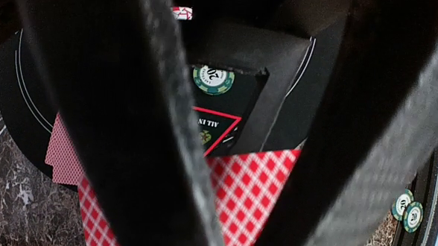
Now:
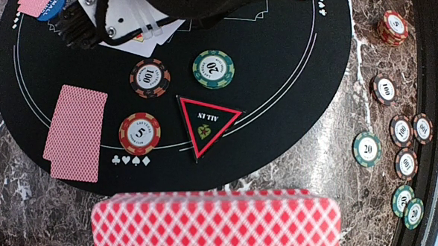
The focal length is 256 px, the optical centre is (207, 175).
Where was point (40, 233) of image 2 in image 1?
[42, 237]
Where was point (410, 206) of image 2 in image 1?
[409, 210]
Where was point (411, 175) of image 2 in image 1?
[410, 179]
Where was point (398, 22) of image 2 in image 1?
hidden
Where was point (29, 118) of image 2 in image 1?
[31, 124]
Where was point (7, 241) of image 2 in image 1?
[9, 245]
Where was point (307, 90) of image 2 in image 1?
[306, 95]
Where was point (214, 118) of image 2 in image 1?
[215, 124]
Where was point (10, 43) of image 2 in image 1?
[11, 46]
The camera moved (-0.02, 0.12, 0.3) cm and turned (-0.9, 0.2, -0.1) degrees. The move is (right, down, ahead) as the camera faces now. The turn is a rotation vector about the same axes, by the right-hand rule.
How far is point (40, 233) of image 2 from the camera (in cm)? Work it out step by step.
Match in image 1: (42, 237)
Lens distortion: too large to triangulate
Depth by eye ~ 26.1 cm
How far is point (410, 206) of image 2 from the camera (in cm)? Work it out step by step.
Match in image 1: (409, 210)
Lens distortion: too large to triangulate
Depth by eye ~ 24.4 cm
